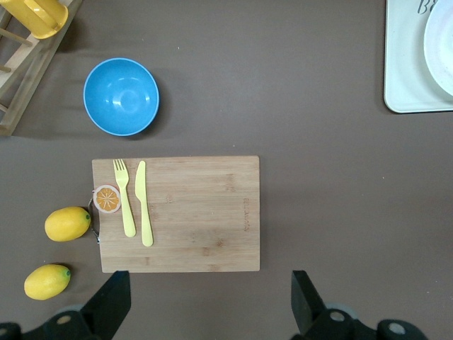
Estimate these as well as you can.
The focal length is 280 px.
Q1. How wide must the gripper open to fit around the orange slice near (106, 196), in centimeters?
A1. 5

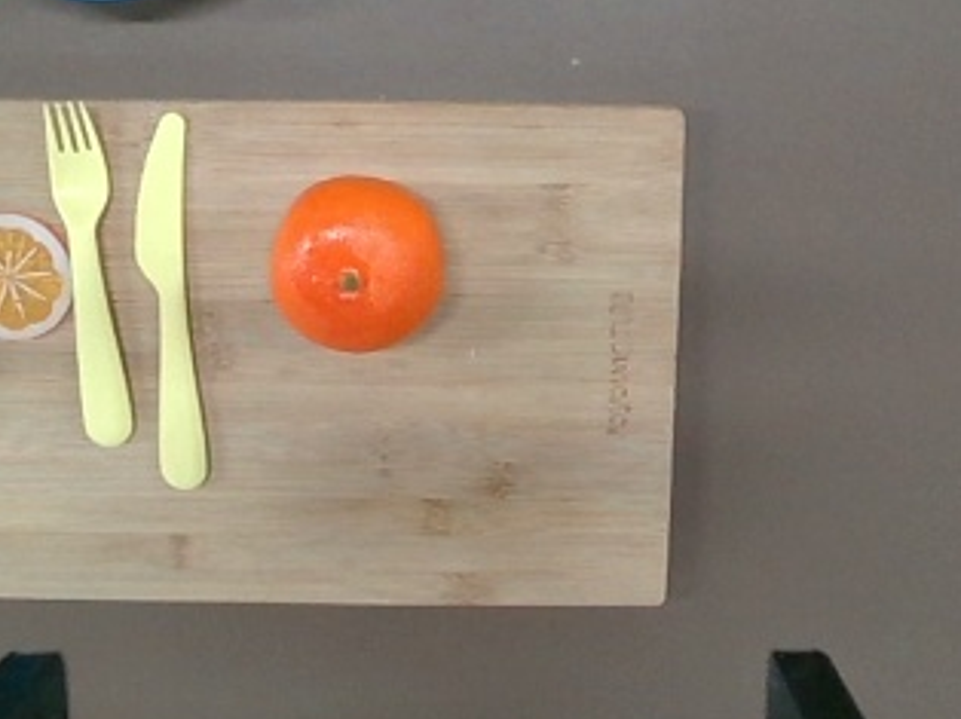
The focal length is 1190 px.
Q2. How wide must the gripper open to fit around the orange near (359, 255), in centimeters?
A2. 7

